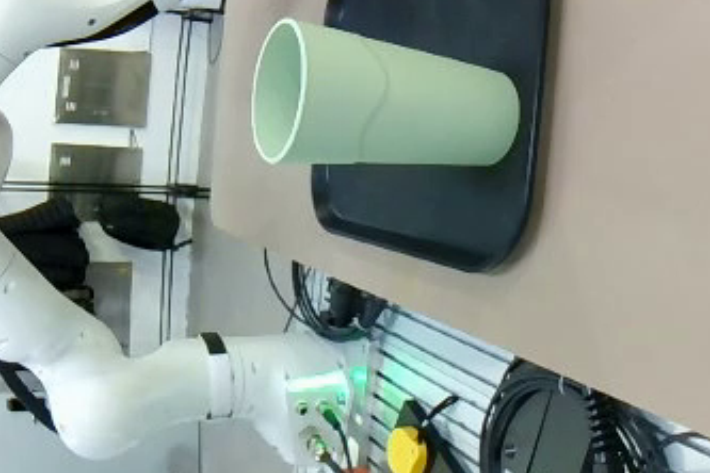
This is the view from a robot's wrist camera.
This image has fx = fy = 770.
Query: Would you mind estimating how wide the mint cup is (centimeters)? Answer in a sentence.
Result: It's about 7.5 cm across.
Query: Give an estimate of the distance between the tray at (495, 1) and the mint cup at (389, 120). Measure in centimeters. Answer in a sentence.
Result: It's about 14.5 cm.
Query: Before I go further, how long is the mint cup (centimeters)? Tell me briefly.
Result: Around 17.3 cm long.
